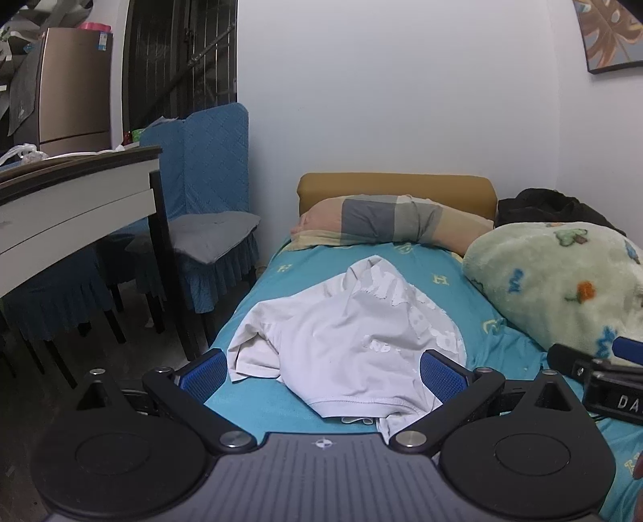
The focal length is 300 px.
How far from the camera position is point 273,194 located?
54.96 inches

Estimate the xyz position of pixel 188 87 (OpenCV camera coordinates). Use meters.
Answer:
(-0.759, -1.077, 1.316)

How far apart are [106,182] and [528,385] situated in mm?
831

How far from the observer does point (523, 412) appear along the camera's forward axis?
6.1cm

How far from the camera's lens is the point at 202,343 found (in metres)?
1.153

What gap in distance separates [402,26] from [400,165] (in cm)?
66.2

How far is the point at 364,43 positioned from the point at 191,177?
1004 millimetres

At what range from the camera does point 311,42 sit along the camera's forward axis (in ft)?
3.407

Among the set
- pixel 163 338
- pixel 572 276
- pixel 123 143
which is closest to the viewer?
pixel 572 276

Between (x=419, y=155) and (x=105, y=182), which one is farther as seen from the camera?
(x=419, y=155)

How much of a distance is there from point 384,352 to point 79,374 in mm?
1300

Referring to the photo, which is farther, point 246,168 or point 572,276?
point 246,168

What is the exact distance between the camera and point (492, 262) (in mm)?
574

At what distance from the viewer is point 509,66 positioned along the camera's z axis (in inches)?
33.69

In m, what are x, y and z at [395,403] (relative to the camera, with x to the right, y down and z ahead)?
(0.091, 0.157, 0.349)

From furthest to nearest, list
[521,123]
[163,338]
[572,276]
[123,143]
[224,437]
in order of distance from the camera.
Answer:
[123,143] > [163,338] > [521,123] > [572,276] > [224,437]

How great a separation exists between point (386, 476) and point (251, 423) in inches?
14.05

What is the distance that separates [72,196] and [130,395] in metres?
0.668

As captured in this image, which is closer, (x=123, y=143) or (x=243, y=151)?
(x=243, y=151)

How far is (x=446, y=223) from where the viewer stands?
0.861m

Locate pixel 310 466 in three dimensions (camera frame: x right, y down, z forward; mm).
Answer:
(-3, 38, 52)

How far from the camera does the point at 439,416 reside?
6.9 cm

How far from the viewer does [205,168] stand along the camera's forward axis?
4.059 ft
